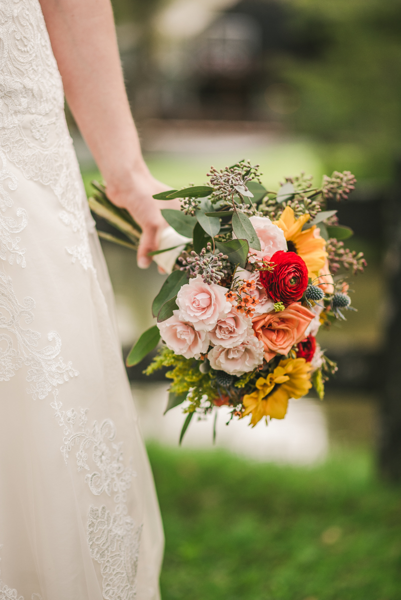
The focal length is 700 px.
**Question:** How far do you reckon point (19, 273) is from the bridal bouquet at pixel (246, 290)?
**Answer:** 24.2 centimeters

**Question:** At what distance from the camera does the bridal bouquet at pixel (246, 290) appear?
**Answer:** 76.4 centimeters

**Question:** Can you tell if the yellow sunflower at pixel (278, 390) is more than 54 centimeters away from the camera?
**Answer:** yes

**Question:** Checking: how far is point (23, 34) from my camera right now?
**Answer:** 75.4 centimeters

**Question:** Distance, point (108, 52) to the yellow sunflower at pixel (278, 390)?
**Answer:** 45.4 centimeters

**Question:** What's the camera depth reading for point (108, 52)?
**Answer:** 85.1 centimeters

